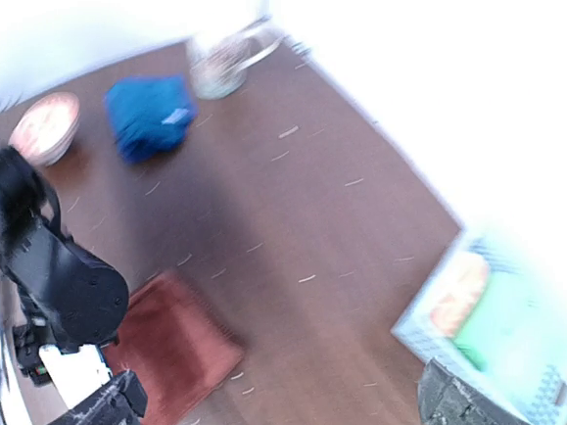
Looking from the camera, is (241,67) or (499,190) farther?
(241,67)

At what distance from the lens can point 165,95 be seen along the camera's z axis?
0.54 m

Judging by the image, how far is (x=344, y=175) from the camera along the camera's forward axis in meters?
0.53

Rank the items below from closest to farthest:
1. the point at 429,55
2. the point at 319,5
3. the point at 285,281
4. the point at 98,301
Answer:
the point at 98,301
the point at 285,281
the point at 429,55
the point at 319,5

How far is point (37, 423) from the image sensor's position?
0.884 feet

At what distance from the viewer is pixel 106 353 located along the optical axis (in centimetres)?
33.7

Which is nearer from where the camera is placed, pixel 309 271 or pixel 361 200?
pixel 309 271

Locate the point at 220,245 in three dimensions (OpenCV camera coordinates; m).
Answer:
(-0.084, 0.044, 0.437)

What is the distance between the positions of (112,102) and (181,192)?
22.4 cm

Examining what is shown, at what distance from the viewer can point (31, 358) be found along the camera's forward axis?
21.3 centimetres

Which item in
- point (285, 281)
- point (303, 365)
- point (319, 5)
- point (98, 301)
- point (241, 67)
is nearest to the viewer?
point (98, 301)

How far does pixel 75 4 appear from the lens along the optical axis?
19.58 inches

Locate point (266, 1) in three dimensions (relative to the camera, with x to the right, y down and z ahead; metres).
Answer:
(-0.041, -0.552, 0.750)

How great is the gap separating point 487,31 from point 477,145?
0.581 feet

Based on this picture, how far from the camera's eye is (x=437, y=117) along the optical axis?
49.8 cm

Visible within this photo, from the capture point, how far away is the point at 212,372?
35.1cm

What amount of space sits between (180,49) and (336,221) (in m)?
0.52

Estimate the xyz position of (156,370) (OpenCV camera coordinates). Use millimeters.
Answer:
(-149, 185, 340)

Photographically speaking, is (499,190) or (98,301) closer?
(98,301)

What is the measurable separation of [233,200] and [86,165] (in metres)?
0.25

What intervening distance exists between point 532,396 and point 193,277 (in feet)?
1.79

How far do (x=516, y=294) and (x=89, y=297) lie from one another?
22.63 inches

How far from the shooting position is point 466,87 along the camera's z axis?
16.90 inches
